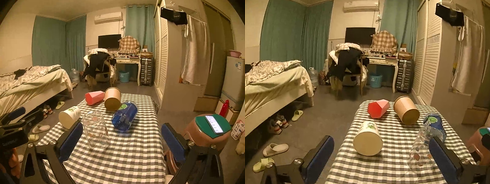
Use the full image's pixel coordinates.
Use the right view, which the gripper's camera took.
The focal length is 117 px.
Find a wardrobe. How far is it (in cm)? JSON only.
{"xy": [433, 53], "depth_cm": 145.6}
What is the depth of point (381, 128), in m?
0.393
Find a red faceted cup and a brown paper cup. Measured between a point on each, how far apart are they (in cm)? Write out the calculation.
Red faceted cup: at (378, 108), depth: about 43.3 cm
Brown paper cup: at (406, 110), depth: about 40.2 cm
Offset across the image: about 9.9 cm
Depth offset = 43.3 - 40.2 = 3.1 cm
Straight-line distance = sqrt(offset across the image^2 + depth offset^2) = sqrt(9.9^2 + 3.1^2) = 10.4 cm
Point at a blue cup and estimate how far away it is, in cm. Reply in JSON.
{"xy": [435, 127], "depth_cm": 30.3}
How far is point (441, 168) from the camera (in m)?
0.077
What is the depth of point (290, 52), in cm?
227.0
